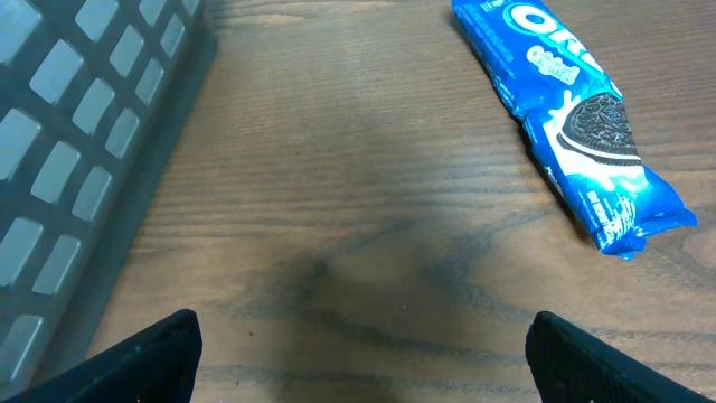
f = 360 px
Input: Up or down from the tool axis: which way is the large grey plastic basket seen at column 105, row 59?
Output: up
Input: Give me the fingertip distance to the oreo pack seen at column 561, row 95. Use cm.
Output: 17.3 centimeters
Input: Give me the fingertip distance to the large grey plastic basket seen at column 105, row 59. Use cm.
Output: 17.3 centimeters
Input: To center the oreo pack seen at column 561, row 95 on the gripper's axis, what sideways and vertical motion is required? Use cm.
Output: 10.9 centimeters to the right, 3.8 centimeters up
